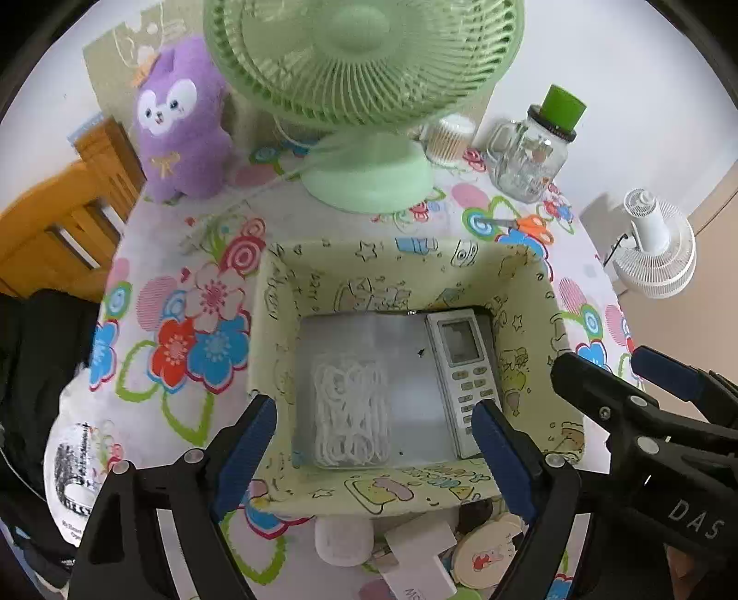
- Work out how far the spot at (297, 337) is from the camera's viewpoint.
- 0.221 metres
- Can you tell me which is farther away, the spot at (139, 231) or the spot at (295, 382)?
- the spot at (139, 231)
- the spot at (498, 238) further than 0.2 metres from cam
Yes or no?
- yes
- So how far is the spot at (139, 231) from the spot at (295, 382)?
- 0.311 metres
- Between the spot at (476, 297) and the spot at (269, 281), what's closest to the camera?
- the spot at (269, 281)
